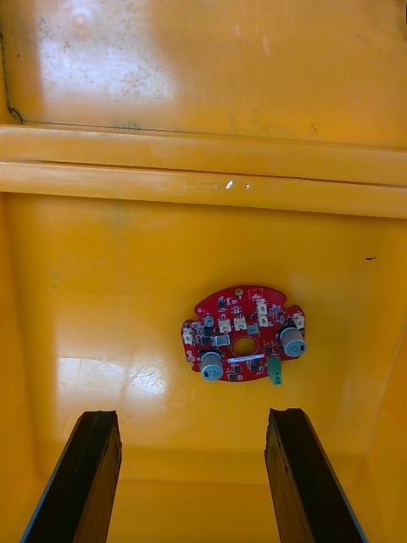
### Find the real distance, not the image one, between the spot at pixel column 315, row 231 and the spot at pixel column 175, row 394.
approx. 173 mm

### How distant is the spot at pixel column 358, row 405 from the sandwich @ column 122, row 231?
not visible

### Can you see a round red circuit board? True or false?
true

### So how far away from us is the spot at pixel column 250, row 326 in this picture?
approx. 247 mm

